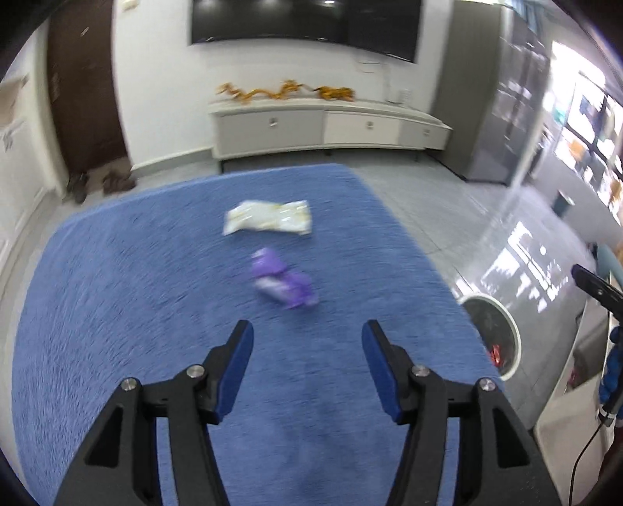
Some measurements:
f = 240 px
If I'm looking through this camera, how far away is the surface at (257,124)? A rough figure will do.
1.10m.

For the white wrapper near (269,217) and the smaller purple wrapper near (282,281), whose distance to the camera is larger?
The white wrapper.

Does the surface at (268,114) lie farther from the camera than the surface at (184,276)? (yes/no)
Yes.

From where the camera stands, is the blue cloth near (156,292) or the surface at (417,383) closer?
The surface at (417,383).

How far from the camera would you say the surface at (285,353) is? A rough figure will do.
0.19m.

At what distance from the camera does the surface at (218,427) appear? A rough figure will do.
0.14m.

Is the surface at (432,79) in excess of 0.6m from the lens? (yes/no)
Yes.

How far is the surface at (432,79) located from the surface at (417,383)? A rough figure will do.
2.34m.

